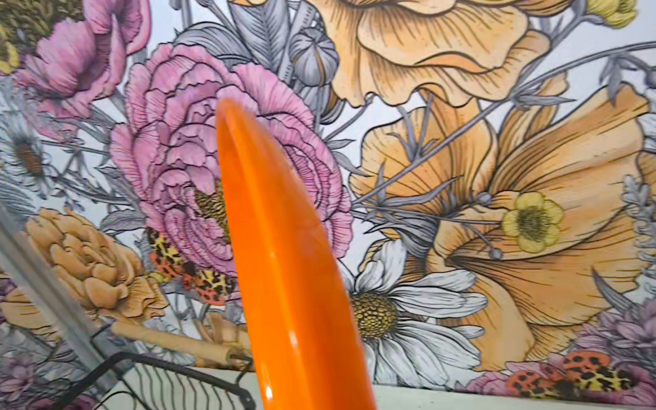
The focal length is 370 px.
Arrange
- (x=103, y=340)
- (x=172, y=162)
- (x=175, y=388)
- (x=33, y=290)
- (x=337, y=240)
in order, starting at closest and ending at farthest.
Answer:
(x=337, y=240) < (x=172, y=162) < (x=175, y=388) < (x=33, y=290) < (x=103, y=340)

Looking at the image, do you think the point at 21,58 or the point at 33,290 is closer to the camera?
the point at 21,58

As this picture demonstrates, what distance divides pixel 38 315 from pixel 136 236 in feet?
1.080

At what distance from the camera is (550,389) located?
445 millimetres

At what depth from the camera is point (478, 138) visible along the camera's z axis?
13.86 inches

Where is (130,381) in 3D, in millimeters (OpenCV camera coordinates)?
(-396, 339, 781)

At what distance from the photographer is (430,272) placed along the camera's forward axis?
438 millimetres

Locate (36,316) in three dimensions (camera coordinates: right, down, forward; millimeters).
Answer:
(-549, 204, 770)

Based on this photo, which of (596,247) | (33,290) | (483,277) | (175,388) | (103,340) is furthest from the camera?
(103,340)

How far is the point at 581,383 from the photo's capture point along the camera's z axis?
422 mm

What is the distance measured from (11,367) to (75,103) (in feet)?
1.638

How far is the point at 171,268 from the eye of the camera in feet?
2.078

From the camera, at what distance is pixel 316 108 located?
0.410m

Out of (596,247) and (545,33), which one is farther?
(596,247)

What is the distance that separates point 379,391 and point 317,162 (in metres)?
0.337

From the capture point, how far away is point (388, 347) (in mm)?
521

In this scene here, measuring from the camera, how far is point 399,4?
33.7cm

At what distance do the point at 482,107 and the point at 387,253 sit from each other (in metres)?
0.192

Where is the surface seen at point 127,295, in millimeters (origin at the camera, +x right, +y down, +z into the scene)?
(-361, 159, 722)

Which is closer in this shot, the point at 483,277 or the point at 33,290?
the point at 483,277

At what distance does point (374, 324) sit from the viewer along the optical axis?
1.675 ft

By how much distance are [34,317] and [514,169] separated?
0.875 meters

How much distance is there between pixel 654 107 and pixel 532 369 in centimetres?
31.7
